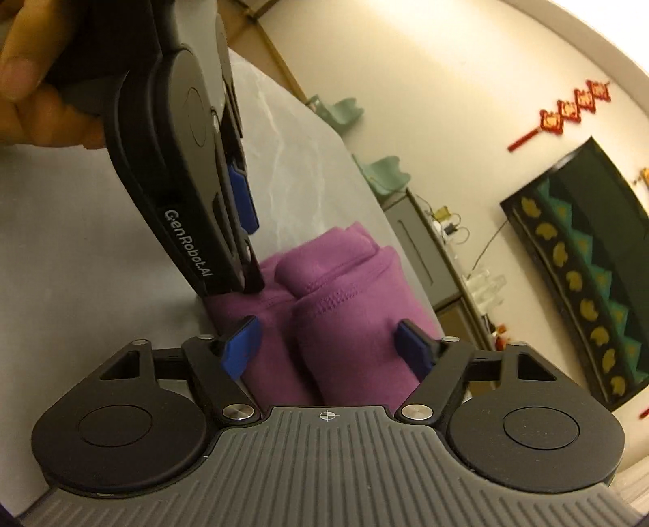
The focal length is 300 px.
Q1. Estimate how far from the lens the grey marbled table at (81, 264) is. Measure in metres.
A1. 0.113

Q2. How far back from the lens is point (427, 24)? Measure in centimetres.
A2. 190.0

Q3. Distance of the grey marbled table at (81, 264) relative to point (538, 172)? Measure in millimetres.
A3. 1889

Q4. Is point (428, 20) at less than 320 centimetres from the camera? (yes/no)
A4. yes

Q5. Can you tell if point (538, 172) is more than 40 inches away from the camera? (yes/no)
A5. yes

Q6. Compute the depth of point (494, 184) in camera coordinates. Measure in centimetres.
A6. 151.9

